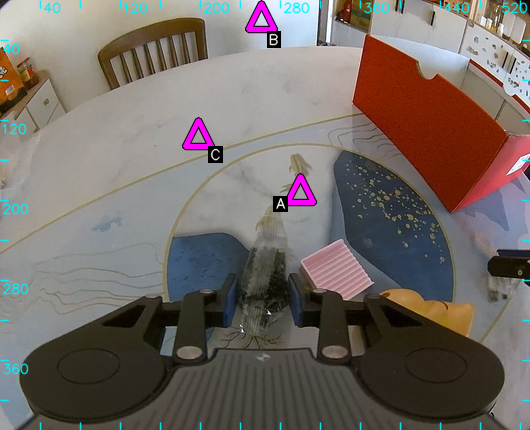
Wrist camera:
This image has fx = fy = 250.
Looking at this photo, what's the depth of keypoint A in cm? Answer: 22.1 centimeters
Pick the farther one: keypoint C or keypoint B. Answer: keypoint B
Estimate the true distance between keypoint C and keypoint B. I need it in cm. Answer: 101.2 centimeters
